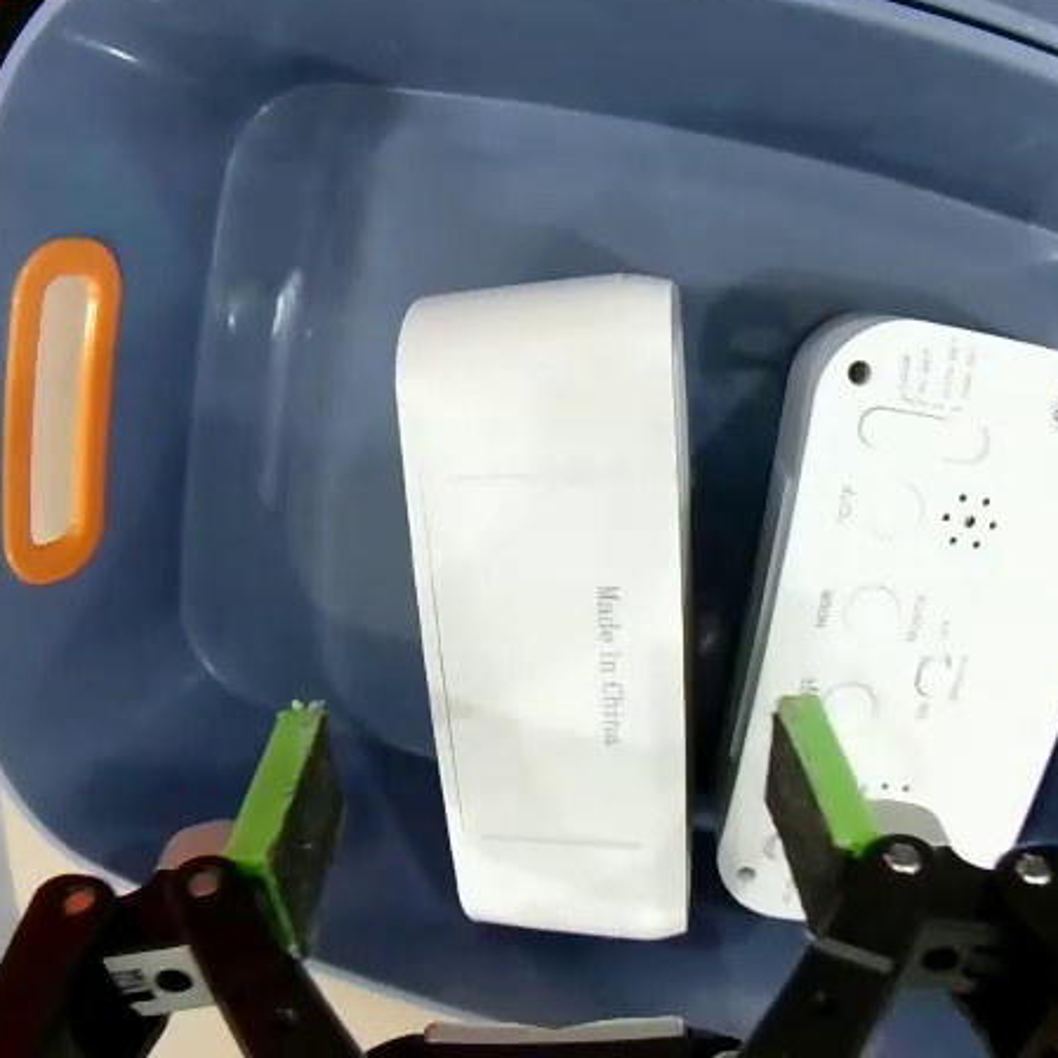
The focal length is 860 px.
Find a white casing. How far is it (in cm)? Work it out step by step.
Pixel: (543, 415)
Opposite edges: (419, 619), (685, 604)
Apparent size = sqrt((685 - 419)^2 + (619 - 604)^2) = 266 px
Actual size: about 4.7 cm
Depth = focal length * actual size / apparent size = 860 * 4.7 / 266 = 15.2 cm
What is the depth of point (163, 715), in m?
0.222
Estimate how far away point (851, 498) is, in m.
0.154
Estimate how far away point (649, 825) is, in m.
0.155
